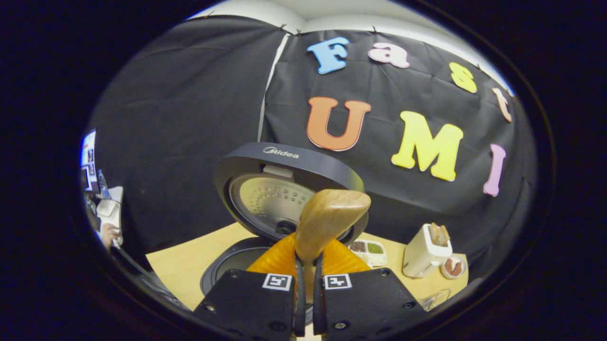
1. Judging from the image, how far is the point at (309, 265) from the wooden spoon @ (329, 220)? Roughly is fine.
Straight line: 5 cm.
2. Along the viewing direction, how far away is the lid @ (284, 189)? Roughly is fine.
That's 18 cm.
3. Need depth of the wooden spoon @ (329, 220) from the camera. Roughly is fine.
About 8 cm.
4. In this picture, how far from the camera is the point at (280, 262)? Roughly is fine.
I'd estimate 9 cm.
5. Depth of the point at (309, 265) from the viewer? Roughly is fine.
That's 9 cm.
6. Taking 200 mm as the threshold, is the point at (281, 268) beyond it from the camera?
no
